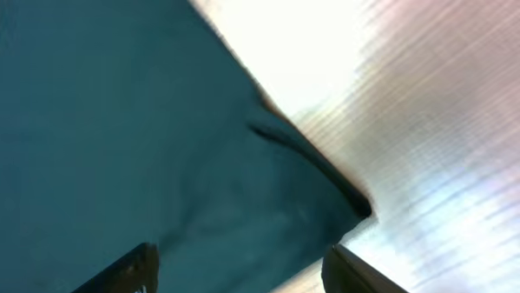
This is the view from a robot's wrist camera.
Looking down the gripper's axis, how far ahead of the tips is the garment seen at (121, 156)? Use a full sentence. The approach depth from the fingertips to the garment seen at (121, 156) is about 16.3 centimetres.
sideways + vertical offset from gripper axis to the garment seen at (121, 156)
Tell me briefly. Shift 11.0 centimetres left and 3.7 centimetres down.
